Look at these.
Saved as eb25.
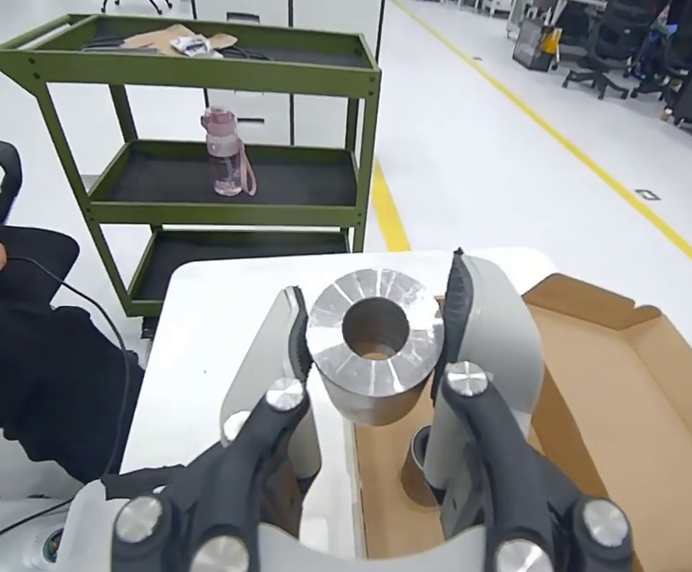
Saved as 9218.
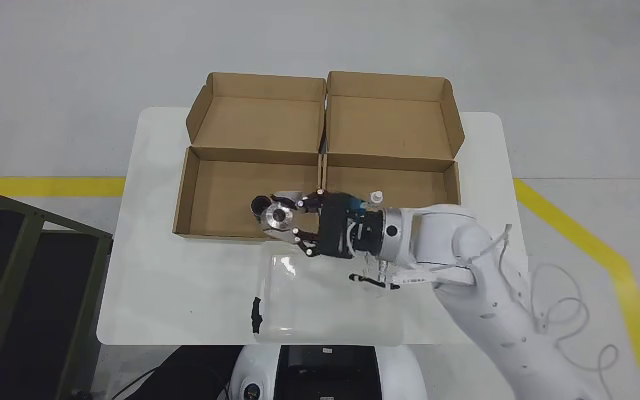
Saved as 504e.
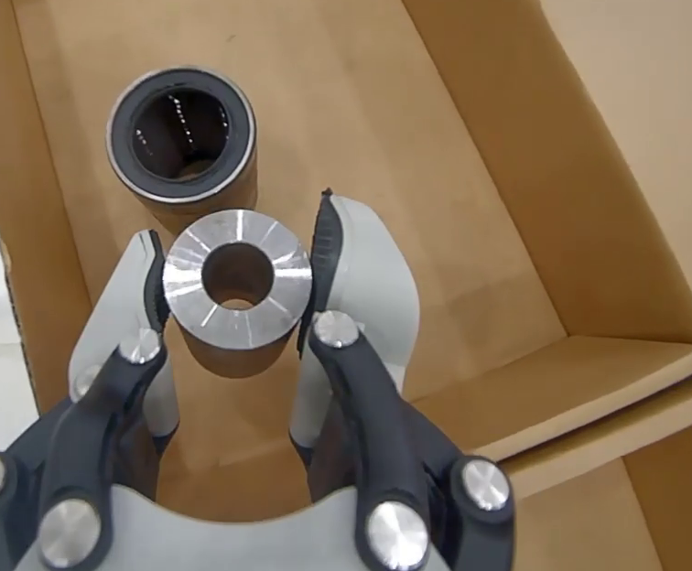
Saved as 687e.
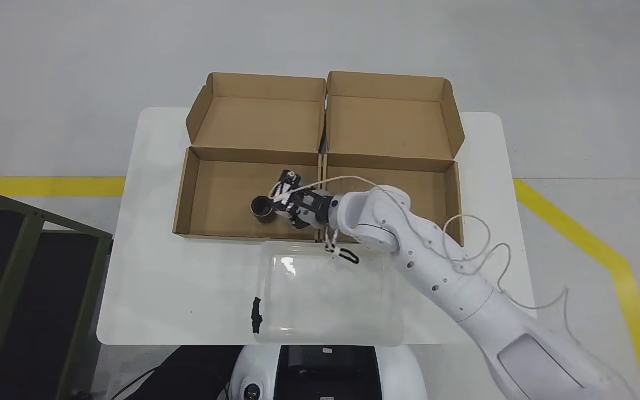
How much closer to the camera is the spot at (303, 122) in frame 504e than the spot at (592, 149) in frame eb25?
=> 2.04 m
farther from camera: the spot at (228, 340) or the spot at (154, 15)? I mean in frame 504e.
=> the spot at (154, 15)
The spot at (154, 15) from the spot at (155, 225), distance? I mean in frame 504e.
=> 0.12 m
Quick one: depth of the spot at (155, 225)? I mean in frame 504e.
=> 0.19 m
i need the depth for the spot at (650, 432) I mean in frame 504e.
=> 0.15 m
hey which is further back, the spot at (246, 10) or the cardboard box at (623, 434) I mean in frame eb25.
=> the spot at (246, 10)
